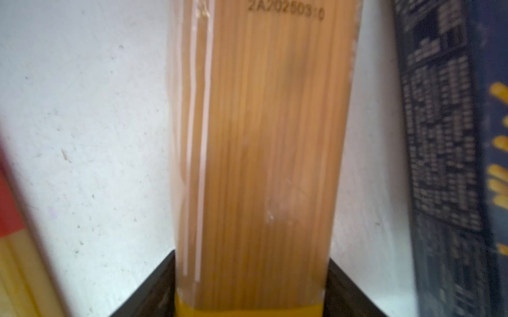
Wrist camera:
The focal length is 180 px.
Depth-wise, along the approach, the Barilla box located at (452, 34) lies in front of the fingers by 0.008 meters.
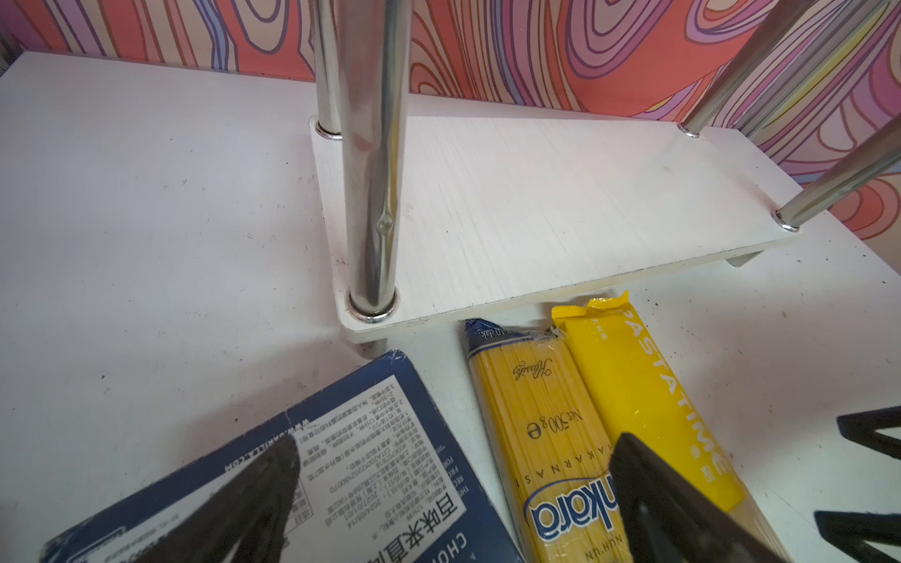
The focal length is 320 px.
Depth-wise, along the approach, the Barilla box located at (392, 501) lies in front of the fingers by 0.016 meters.
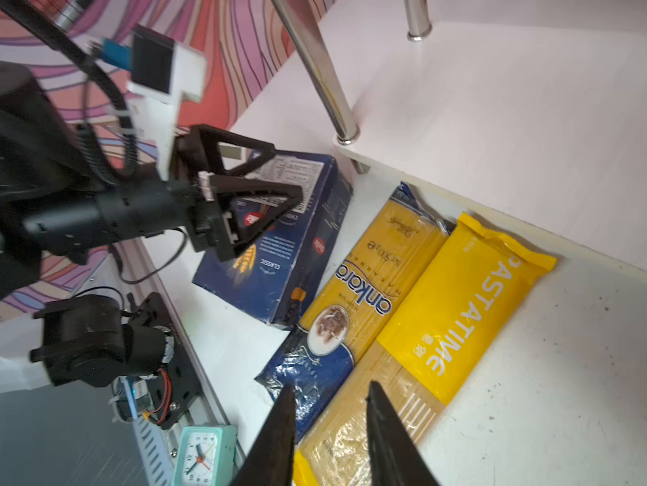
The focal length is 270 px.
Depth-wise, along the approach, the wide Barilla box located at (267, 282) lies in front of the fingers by 0.192 meters.
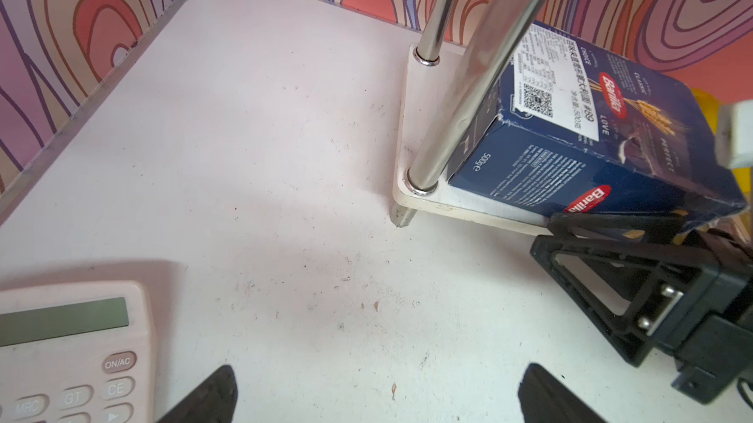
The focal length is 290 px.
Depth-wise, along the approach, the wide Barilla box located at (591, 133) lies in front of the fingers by 0.147 meters.
